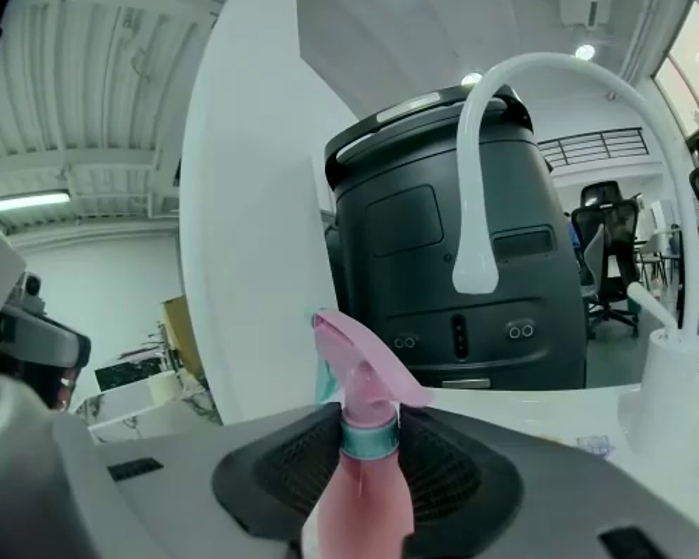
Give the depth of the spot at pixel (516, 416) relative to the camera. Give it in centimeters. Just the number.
17.7
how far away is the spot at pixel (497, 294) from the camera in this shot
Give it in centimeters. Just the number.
33.5
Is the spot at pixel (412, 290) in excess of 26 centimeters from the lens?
yes
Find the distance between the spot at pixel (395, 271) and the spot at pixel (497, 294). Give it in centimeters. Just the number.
20.8
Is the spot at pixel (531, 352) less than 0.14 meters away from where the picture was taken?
no
